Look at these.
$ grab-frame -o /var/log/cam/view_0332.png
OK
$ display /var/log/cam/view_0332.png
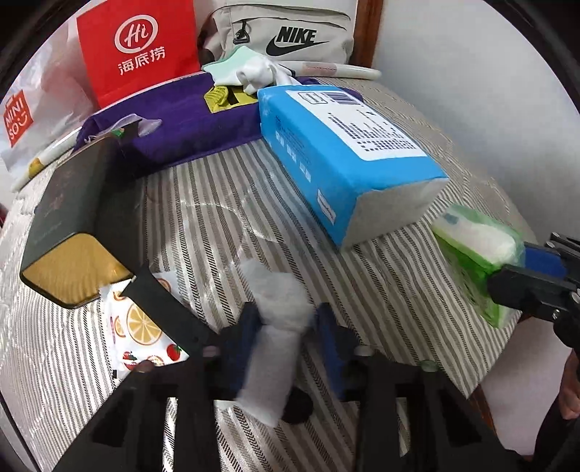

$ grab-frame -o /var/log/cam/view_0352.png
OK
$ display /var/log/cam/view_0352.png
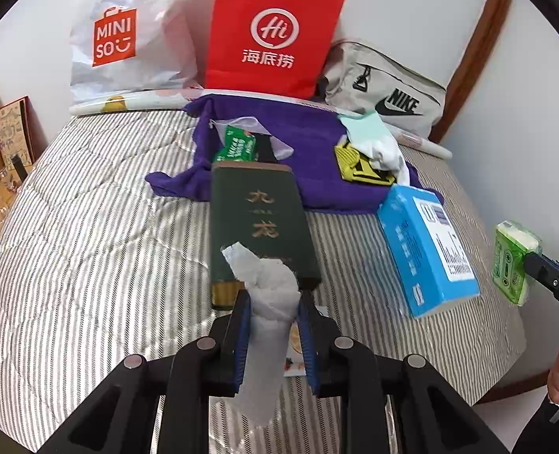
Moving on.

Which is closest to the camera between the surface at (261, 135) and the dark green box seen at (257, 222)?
the dark green box seen at (257, 222)
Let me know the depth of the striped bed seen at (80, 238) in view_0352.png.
Approximately 0.192 m.
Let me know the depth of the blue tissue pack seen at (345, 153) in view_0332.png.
I'd say 0.112 m.
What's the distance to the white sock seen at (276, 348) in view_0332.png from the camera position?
Looks like 0.108 m.
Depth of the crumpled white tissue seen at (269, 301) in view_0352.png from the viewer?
The depth is 0.107 m.
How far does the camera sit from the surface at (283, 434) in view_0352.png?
Close to 0.141 m.
